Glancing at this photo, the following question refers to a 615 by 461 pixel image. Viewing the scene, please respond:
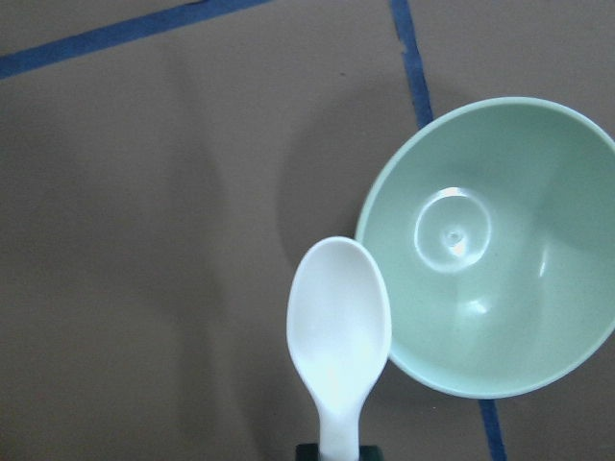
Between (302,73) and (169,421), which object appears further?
(169,421)

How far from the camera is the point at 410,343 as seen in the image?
0.714ft

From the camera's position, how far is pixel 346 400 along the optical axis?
14.1 cm

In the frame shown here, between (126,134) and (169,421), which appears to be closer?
(126,134)

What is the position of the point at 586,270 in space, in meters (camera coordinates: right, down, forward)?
(0.134, 0.018, 0.215)

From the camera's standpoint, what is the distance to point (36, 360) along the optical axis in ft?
0.788

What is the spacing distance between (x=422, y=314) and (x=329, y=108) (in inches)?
4.66

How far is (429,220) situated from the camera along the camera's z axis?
0.771ft

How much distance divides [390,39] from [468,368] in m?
0.171

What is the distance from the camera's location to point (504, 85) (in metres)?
0.239

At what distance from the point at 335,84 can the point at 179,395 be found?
18.9 cm

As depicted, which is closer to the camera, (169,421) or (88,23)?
(88,23)

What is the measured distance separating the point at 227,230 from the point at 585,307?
0.181m

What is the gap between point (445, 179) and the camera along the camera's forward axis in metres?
0.229

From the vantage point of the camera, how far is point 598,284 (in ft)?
0.689

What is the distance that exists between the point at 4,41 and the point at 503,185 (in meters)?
0.258

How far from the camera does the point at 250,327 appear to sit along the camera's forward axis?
24.7 cm

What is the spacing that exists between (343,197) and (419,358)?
0.296ft

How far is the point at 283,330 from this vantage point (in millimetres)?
248

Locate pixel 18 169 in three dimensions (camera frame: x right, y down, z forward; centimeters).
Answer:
(-14.6, -3.2, 22.5)

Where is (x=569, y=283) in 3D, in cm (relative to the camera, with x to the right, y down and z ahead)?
(12.9, 2.5, 22.0)
